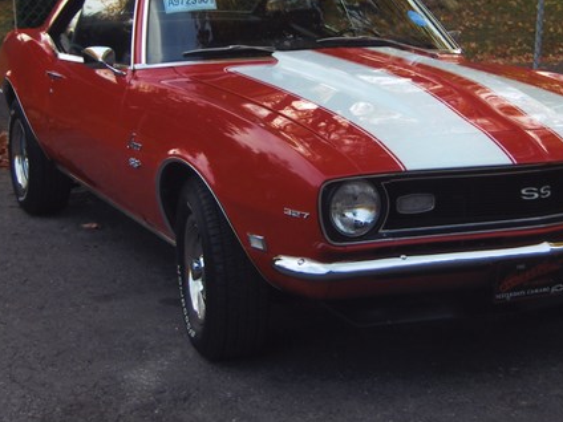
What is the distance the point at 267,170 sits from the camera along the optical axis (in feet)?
12.6

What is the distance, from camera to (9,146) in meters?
7.21

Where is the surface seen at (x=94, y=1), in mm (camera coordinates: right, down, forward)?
(-1056, -1184, 6011)

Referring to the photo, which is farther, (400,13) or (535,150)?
(400,13)

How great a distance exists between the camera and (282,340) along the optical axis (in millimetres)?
4545

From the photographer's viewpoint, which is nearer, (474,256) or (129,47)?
(474,256)

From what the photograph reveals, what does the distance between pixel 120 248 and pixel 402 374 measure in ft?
7.93

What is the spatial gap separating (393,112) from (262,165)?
0.62 m

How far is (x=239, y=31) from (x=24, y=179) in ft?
7.75

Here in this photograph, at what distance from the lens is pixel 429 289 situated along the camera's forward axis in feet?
12.7

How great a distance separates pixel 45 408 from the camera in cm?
395

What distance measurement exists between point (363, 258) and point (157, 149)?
1.25m

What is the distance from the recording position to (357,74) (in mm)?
4653

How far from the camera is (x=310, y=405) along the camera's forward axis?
394cm

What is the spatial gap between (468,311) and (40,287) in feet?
7.83

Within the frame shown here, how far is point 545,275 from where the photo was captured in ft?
13.2

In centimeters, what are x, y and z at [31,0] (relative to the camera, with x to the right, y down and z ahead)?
(-269, -227, 1145)

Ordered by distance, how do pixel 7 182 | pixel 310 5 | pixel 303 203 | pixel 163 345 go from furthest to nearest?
1. pixel 7 182
2. pixel 310 5
3. pixel 163 345
4. pixel 303 203

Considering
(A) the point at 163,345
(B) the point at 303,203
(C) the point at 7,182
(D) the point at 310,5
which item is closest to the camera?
(B) the point at 303,203

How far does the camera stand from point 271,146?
386cm

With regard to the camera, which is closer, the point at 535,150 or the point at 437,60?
the point at 535,150

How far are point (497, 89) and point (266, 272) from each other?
1378 mm

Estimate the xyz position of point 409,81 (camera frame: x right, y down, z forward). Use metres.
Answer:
(0.56, -0.56, 4.56)
